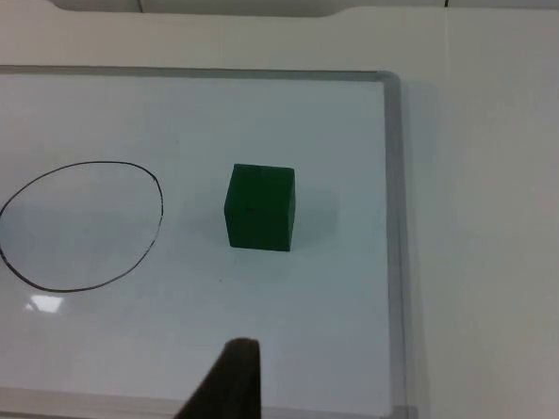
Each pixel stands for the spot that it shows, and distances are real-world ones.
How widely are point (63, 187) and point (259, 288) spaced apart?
0.218m

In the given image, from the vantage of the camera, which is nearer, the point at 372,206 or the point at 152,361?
the point at 152,361

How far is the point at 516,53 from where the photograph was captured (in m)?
0.636

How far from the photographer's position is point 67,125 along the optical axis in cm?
59.1

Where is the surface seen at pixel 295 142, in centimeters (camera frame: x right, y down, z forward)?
(1.5, -6.5, 55.5)

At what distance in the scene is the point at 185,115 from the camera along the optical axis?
592mm

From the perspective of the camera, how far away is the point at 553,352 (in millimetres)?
401

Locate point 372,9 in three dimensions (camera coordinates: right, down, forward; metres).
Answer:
(0.114, -0.244, 0.712)

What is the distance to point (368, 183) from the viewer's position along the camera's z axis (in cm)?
51.4

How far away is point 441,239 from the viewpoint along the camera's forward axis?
1.549ft

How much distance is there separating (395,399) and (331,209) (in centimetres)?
17.5

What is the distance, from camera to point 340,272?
0.452 meters

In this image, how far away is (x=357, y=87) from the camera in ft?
1.988

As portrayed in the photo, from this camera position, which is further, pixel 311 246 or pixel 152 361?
pixel 311 246

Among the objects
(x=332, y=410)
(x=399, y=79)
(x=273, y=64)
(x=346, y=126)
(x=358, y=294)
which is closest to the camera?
(x=332, y=410)

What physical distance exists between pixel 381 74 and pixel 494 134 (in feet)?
0.444

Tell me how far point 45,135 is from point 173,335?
280 mm

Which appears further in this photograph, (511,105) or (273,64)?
(273,64)

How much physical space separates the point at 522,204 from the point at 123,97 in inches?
16.15

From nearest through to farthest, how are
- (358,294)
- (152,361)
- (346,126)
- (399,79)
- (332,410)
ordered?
(332,410) < (152,361) < (358,294) < (346,126) < (399,79)

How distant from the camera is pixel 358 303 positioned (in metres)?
0.432

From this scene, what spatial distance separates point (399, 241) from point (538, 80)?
268mm

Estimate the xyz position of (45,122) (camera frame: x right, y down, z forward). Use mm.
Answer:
(-239, -89, 597)
